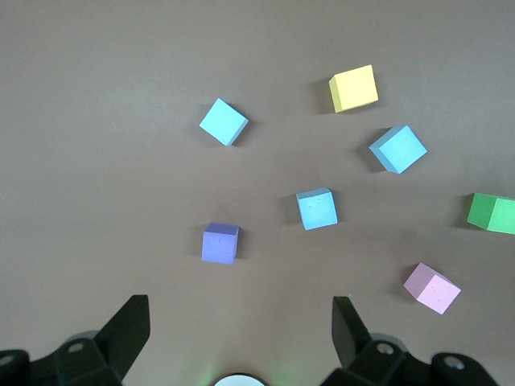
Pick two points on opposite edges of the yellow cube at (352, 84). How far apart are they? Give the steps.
True size ≈ 6.1 cm
Opposite edges: (348, 70), (358, 106)
Size in the image = √((358 - 348)² + (106 - 70)²) = 37 px
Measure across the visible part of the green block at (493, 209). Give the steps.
True size ≈ 6.0 cm
Opposite edges: (490, 230), (496, 196)
Size in the image = √((496 - 490)² + (230 - 196)²) = 35 px
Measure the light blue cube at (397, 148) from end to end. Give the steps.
True size ≈ 7.2 cm
Opposite edges: (381, 163), (414, 135)
Size in the image = √((414 - 381)² + (163 - 135)²) = 43 px
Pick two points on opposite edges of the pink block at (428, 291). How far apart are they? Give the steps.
True size ≈ 6.2 cm
Opposite edges: (421, 301), (441, 275)
Size in the image = √((441 - 421)² + (301 - 275)²) = 33 px
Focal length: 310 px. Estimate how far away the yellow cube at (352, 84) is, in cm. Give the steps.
Depth = focal length × true size / size in the image = 310 × 6.1 / 37 = 51.1 cm
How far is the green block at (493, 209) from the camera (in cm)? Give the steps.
Depth = focal length × true size / size in the image = 310 × 6.0 / 35 = 53.1 cm
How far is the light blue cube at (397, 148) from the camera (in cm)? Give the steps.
Depth = focal length × true size / size in the image = 310 × 7.2 / 43 = 51.9 cm
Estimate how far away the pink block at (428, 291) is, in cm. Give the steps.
Depth = focal length × true size / size in the image = 310 × 6.2 / 33 = 58.2 cm
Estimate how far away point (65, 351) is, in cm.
10.3
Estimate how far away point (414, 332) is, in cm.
66.7
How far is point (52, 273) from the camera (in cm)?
68.1
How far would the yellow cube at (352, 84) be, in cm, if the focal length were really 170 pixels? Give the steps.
Depth = focal length × true size / size in the image = 170 × 6.1 / 37 = 28.0 cm
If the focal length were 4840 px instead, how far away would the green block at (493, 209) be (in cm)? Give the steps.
Depth = focal length × true size / size in the image = 4840 × 6.0 / 35 = 829.7 cm
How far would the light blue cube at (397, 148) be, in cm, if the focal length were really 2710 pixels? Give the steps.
Depth = focal length × true size / size in the image = 2710 × 7.2 / 43 = 453.8 cm
